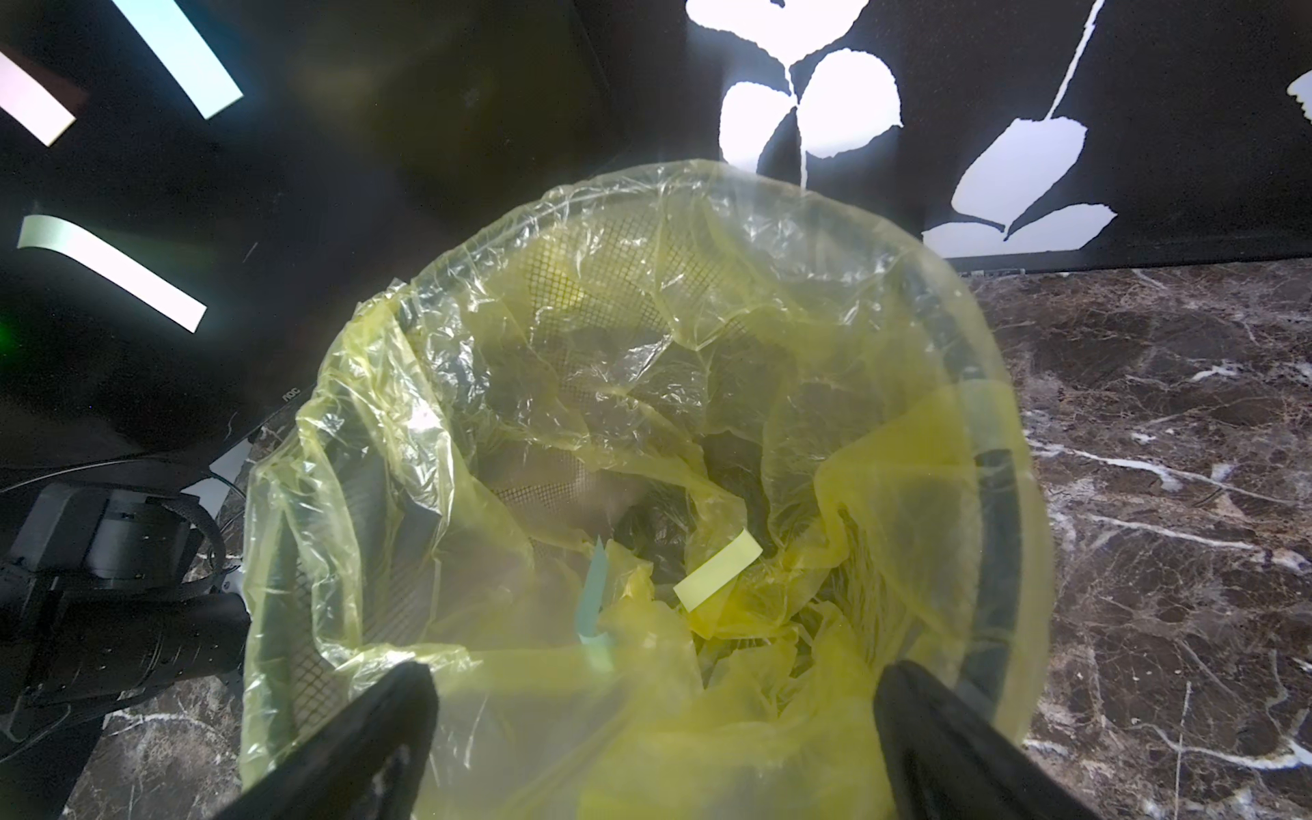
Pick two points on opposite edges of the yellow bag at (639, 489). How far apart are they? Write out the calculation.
Actual size ≈ 24.4 cm
Endpoints: (250, 488), (1038, 491)
Size in pixels = √((1038 - 250)² + (491 - 488)²) = 788 px
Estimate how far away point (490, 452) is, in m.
0.230
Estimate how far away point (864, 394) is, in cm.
16.9
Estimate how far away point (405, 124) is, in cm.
25.2
